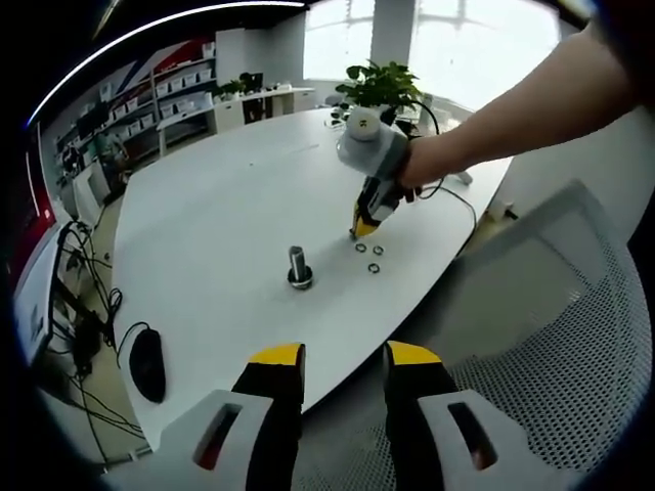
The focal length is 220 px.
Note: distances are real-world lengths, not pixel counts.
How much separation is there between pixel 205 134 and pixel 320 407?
4.972 metres

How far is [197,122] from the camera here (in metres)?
3.385

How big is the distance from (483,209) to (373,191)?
0.389 meters

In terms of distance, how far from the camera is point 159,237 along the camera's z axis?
36.1 centimetres

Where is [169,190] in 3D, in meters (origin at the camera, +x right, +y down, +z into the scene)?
(-0.537, -0.182, 0.499)

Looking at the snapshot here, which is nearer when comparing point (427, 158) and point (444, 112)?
point (427, 158)

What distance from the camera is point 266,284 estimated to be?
1.016 feet

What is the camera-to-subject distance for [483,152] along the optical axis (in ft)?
0.619

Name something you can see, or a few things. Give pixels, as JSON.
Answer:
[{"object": "loose rings", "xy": [375, 268]}, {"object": "mesh chair", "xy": [553, 339]}]

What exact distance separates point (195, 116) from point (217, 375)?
5.276 m

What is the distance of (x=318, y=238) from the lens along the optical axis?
1.254ft

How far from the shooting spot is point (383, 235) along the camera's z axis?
0.396m

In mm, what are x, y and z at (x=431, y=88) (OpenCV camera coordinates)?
(1144, -2049, 2026)

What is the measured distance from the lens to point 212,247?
1.160 feet

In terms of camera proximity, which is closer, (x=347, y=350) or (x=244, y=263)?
(x=347, y=350)

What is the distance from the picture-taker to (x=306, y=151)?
26.12 inches

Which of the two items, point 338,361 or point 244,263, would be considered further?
point 244,263

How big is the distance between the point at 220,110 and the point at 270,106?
1.171 m
